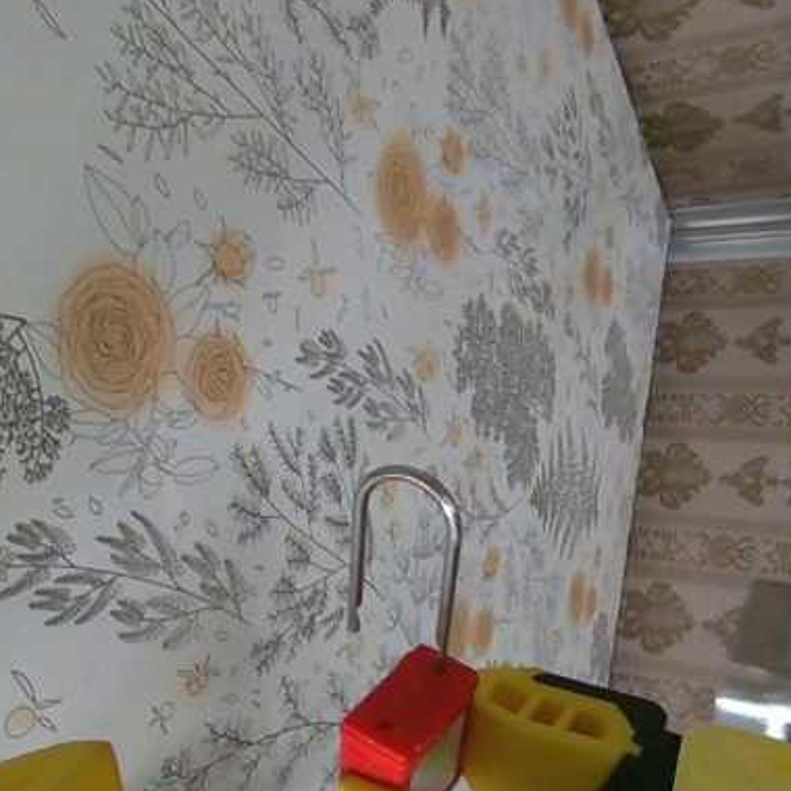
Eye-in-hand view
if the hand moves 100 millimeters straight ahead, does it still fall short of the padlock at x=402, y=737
no
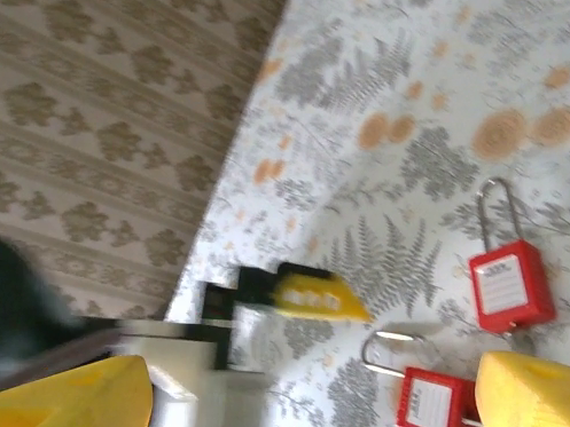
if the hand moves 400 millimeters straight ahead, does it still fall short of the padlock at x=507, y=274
no
